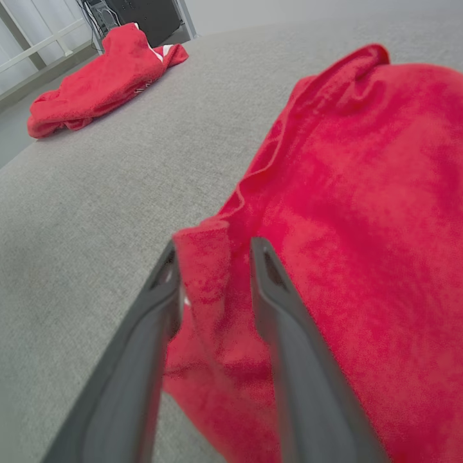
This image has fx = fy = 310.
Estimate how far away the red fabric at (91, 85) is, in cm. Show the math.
Actual size: about 18.2 cm
Edges: (28, 131), (148, 45)
Size in pixels = sqrt((148 - 28)^2 + (131 - 45)^2) = 148 px
Depth = focal length * actual size / size in pixels = 310 * 18.2 / 148 = 38.1 cm
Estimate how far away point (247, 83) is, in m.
0.277
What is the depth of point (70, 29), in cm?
253.9
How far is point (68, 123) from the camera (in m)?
0.361
